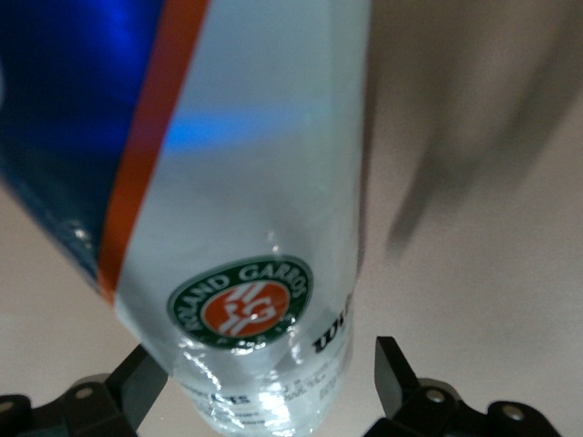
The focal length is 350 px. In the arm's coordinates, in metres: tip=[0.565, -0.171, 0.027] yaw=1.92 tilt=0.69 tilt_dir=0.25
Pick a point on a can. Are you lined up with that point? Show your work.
Can: at (255, 182)
Spot straight below the gripper: (279, 290)
Gap right in the image ≈ 0.010 m (as if seen from straight overhead; perspective puts the point's pixel left of the landing spot)
Gap up in the image ≈ 0.129 m
Image right, in the arm's axes = (cos(yaw), sin(yaw)) = (cos(1.92), sin(1.92)) = (-0.342, 0.940)
Image up, in the arm's axes = (-sin(yaw), cos(yaw)) = (-0.940, -0.342)
Move = gap right * image right + gap up * image up = 0.010 * (-0.342, 0.940) + 0.129 * (-0.940, -0.342) = (-0.125, -0.035) m
Goal = tip + move = (0.565, -0.171) + (-0.125, -0.035) = (0.440, -0.206) m
Distance to move = sqrt((-0.125)^2 + (-0.035)^2) = 0.130 m
Lined up (within 0.02 m)? 0.130 >= 0.02, so no
